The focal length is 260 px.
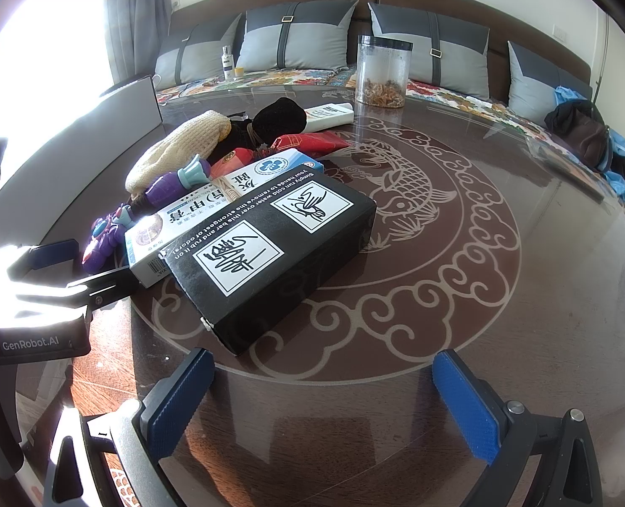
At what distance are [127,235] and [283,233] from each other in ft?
0.366

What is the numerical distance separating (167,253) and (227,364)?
0.060 metres

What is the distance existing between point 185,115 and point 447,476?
1.822 ft

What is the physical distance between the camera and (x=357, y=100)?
0.370 metres

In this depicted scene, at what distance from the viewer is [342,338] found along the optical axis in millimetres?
118

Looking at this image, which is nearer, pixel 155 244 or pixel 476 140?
pixel 155 244

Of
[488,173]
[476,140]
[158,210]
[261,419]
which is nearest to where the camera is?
[261,419]

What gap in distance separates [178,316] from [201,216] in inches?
2.34

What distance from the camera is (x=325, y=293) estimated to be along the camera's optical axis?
0.441 feet

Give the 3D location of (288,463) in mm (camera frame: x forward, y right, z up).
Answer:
(80, -11, -85)

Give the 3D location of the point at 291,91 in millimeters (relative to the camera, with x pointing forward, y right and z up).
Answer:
(416, -41, 304)

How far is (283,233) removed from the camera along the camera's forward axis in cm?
11.6

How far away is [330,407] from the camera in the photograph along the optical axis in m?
0.096

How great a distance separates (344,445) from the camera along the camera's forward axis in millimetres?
85

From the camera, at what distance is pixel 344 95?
39.2cm

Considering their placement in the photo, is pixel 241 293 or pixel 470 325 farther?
pixel 470 325

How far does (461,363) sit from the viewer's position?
8.5 cm

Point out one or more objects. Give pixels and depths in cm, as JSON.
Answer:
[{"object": "worktop", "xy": [506, 307], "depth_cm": 12.2}]
